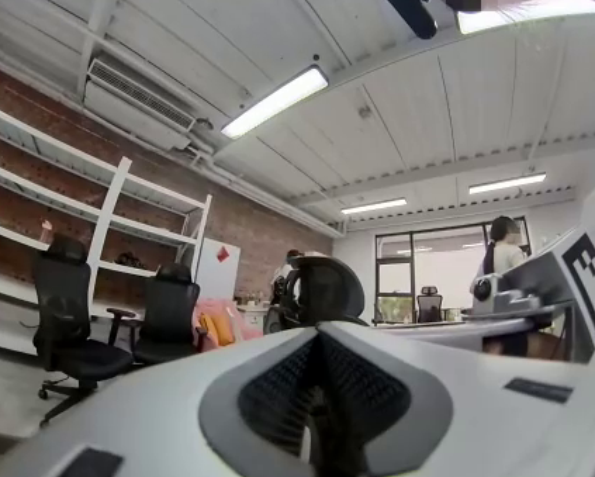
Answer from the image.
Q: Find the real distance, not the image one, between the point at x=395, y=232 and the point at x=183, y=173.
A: 3.87 m.
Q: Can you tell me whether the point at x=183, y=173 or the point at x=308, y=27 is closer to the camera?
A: The point at x=308, y=27.
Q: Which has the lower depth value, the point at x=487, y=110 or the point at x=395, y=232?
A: The point at x=487, y=110.
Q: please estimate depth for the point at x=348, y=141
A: 2.25 m.
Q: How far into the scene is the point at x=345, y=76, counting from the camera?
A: 1.34 m.
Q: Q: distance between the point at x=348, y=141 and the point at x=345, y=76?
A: 0.94 m.
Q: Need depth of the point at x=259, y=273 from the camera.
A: 3.15 m.
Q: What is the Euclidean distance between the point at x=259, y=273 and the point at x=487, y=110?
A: 3.46 m.
